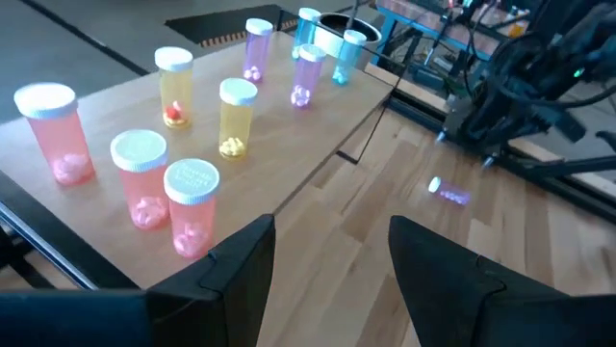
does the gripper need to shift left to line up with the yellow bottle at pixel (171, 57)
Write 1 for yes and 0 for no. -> 1
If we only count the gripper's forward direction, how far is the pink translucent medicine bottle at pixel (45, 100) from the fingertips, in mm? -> 74mm
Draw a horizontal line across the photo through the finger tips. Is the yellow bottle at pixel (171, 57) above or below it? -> above
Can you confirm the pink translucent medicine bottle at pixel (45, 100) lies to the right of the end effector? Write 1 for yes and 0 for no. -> 0
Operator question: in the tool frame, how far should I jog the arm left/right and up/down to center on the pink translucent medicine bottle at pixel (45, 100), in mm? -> 154mm left, 37mm up
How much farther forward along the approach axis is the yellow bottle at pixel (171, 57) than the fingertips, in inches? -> 5.9in
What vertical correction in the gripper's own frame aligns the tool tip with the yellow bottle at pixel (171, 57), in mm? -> 60mm up
